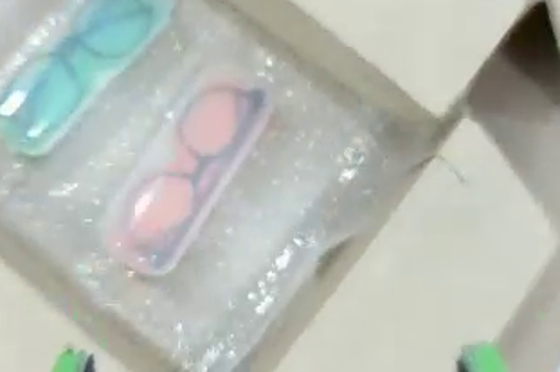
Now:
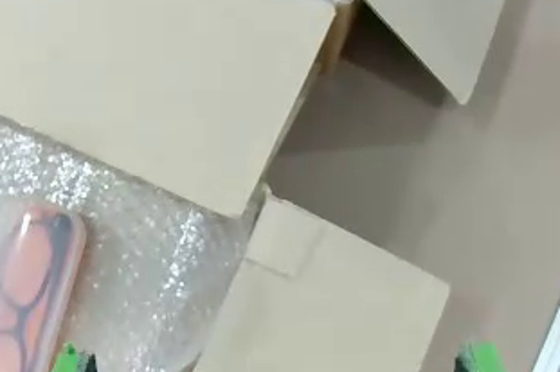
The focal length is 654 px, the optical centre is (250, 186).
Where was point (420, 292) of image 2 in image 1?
[546, 225]
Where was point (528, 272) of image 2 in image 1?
out of view
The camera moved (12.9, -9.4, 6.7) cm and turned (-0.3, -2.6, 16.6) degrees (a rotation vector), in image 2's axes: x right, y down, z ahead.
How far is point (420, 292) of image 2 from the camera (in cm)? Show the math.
Match in image 1: (546, 225)
Lens distortion: too large to triangulate
Depth by eye ≈ 34.0 cm
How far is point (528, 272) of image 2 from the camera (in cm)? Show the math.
Match in image 1: out of view, so can't triangulate
Depth by eye ≈ 41.2 cm
